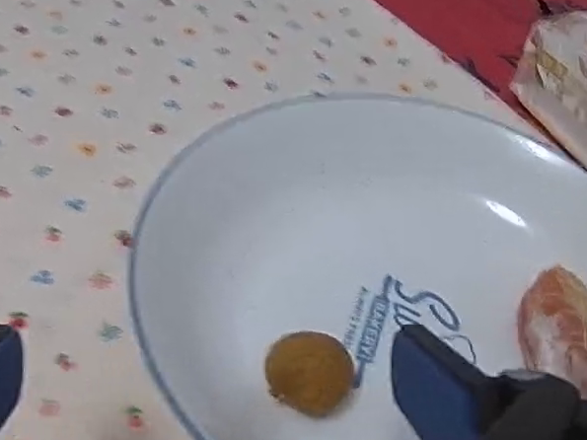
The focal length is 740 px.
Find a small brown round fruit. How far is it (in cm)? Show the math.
Location: (308, 365)
Edges: (300, 410), (319, 333)
Span in the image = sqrt((319 - 300)**2 + (410 - 333)**2) = 79 px
True span ~ 2.5 cm
Distance from the camera = focal length * true span / span in the image = 740 * 2.5 / 79 = 23.4 cm
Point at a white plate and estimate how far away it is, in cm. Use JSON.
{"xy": [352, 218], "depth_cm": 29.2}
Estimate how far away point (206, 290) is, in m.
0.25
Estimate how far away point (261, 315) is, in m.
0.26
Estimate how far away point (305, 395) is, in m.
0.22
